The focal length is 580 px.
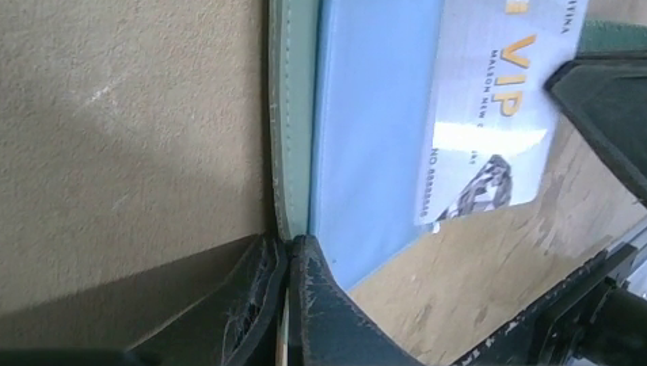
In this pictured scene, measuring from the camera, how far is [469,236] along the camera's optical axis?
254mm

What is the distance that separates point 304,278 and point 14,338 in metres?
0.055

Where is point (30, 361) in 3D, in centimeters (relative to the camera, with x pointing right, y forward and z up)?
(-1.7, 3.3, -1.0)

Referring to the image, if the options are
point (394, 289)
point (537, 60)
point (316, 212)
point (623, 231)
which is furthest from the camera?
point (623, 231)

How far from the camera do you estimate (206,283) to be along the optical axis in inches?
5.59

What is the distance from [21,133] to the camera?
9.4cm

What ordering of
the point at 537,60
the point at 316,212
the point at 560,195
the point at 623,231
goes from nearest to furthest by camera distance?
the point at 316,212 < the point at 537,60 < the point at 560,195 < the point at 623,231

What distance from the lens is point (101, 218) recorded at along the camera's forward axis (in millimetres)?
112

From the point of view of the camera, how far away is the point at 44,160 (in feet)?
0.323

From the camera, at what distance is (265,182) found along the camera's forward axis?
0.142 metres

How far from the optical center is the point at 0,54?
0.086 m

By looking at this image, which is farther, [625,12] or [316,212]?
[625,12]

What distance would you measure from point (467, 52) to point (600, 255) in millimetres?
367

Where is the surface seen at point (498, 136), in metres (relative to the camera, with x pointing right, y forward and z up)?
(0.056, 0.188, 0.015)

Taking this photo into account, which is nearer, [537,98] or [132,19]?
[132,19]

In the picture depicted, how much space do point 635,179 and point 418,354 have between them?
0.401 ft

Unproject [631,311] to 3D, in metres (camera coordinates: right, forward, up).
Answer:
(0.227, 0.435, -0.094)

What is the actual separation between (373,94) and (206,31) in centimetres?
4.9

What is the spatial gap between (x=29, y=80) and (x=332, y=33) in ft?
0.207

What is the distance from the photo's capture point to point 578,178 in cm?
34.3

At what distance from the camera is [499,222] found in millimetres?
275

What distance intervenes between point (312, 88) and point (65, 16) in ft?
0.188
